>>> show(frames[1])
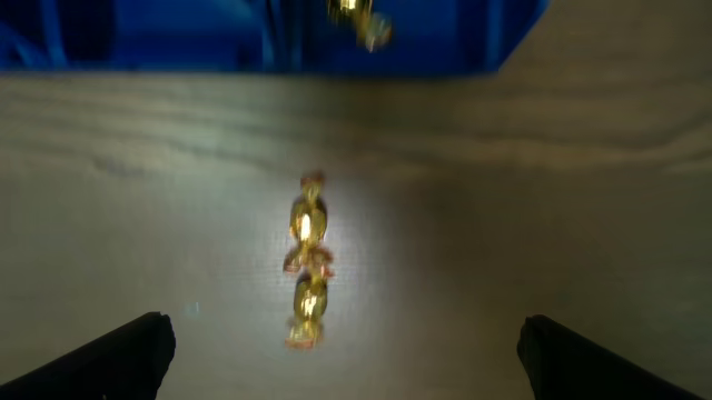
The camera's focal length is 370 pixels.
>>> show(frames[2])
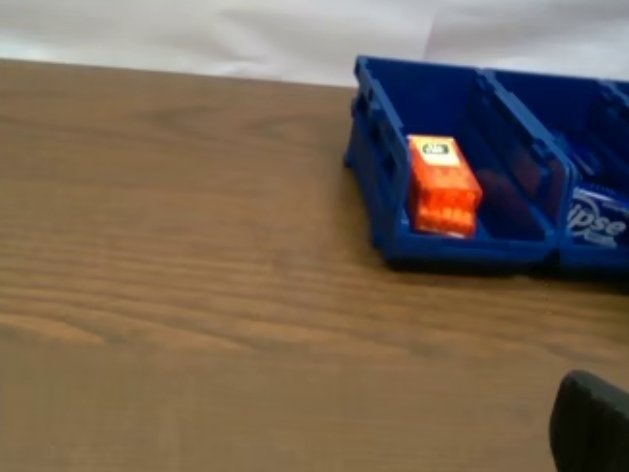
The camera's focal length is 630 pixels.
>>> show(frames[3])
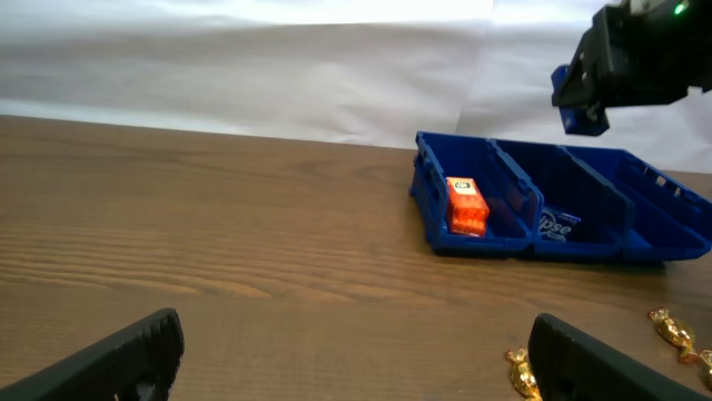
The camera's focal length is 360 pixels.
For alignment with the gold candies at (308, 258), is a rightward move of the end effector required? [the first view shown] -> No
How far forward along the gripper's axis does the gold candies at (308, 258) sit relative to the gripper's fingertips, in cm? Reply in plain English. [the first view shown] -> The gold candies at (308, 258) are 11.0cm ahead.
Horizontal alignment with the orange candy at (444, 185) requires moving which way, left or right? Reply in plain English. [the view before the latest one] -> It's right for the orange candy at (444, 185).
